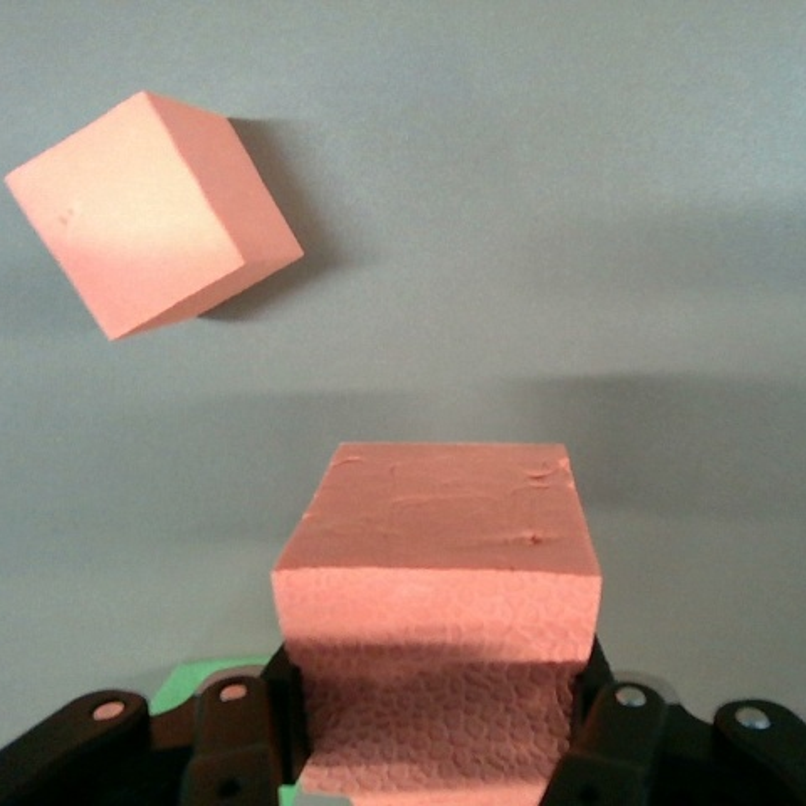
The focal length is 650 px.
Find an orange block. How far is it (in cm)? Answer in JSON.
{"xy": [150, 205], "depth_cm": 21.4}
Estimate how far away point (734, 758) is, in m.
0.102
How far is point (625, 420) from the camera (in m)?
0.290
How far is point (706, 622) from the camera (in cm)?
31.9
